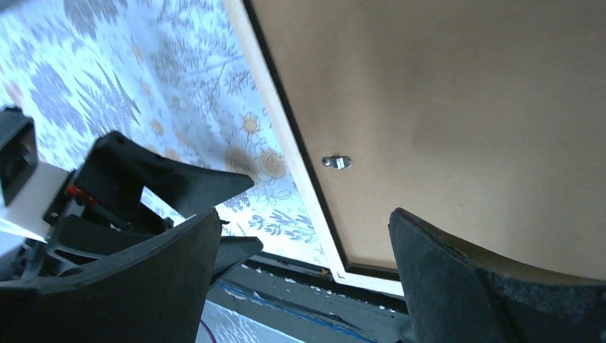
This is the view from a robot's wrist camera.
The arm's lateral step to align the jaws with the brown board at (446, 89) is 3 inches right.
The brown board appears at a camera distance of 6 inches.
